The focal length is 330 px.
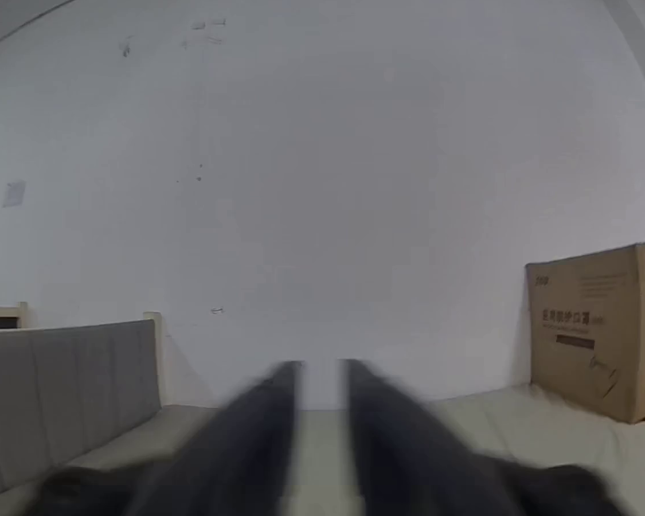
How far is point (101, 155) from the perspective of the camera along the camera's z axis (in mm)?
1318

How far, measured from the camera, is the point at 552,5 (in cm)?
129.3

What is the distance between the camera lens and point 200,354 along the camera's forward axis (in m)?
1.20

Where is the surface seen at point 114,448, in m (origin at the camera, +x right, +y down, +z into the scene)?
(-0.583, 0.556, 0.708)

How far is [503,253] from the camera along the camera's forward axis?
119.5cm

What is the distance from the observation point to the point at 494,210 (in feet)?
3.98

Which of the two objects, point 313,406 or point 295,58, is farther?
point 295,58

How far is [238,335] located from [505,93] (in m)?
1.60

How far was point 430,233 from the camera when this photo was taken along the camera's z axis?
1.22 metres

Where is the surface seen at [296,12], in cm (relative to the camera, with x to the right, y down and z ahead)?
(-13.4, -125.0, 135.0)

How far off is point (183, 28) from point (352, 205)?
136.7 centimetres

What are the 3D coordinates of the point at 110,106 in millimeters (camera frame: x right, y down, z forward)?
(-1115, -773, 1347)

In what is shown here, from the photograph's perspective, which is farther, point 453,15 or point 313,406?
point 453,15

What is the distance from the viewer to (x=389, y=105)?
1.27m

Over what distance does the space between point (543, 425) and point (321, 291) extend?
88.1 centimetres

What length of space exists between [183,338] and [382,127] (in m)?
1.19

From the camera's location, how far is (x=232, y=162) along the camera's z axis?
1.28 metres

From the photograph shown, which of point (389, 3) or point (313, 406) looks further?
point (389, 3)

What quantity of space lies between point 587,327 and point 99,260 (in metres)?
1.91

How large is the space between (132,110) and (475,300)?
5.897 ft

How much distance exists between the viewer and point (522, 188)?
1.21 m
